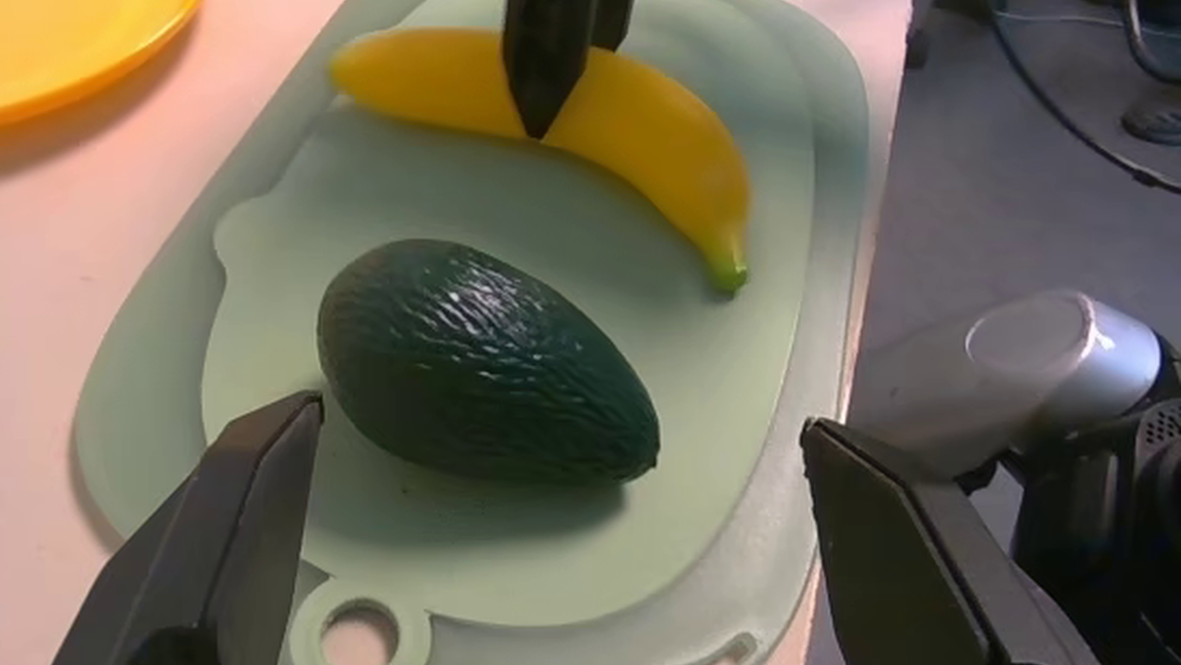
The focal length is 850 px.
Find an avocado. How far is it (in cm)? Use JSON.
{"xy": [461, 364], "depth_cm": 19.6}
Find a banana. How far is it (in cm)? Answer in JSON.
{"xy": [629, 119], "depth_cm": 28.2}
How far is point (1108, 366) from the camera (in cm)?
42.4
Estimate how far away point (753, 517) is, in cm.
23.1
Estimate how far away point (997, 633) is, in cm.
7.8
